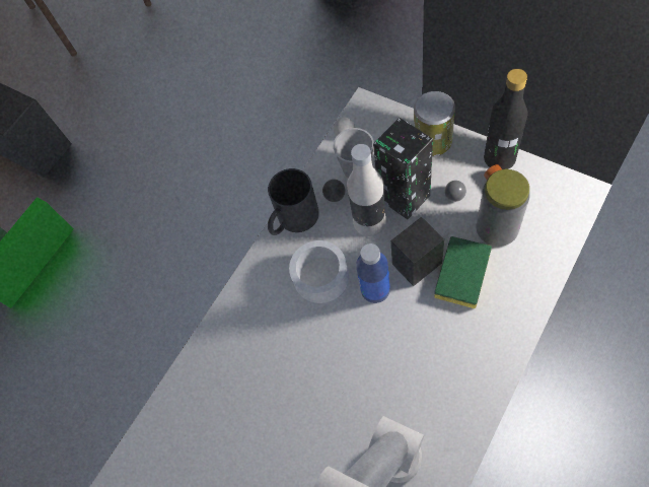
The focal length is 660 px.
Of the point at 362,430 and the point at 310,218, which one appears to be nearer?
the point at 362,430

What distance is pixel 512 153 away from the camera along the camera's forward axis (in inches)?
46.52

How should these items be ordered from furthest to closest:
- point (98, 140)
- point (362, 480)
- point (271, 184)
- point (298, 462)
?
point (98, 140) → point (271, 184) → point (298, 462) → point (362, 480)

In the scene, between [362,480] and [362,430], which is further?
[362,430]

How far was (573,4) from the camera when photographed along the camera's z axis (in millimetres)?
1304

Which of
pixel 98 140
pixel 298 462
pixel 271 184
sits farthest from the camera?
pixel 98 140

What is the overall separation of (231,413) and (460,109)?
1077 millimetres

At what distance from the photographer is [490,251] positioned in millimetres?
1133

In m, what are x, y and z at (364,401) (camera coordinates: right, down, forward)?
(0.065, 0.257, 1.073)

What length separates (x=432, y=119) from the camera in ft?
3.822

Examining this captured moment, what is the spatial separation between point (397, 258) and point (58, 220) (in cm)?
154.9

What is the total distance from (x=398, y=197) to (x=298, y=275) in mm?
223

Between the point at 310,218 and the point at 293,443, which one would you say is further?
the point at 310,218

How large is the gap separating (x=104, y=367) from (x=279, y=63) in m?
1.311

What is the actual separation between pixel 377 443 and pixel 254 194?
5.244ft

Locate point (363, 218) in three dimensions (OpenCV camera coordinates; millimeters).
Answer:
(68, -43, 1141)

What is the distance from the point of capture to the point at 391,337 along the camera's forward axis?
1.114m

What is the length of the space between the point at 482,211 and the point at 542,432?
1.032m

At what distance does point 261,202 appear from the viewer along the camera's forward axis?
2.311 metres

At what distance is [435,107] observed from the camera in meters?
1.176

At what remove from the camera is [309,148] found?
2.385m

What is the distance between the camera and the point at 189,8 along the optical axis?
2769 mm

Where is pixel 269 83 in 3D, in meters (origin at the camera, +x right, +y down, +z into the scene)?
(-0.214, -0.617, 2.540)
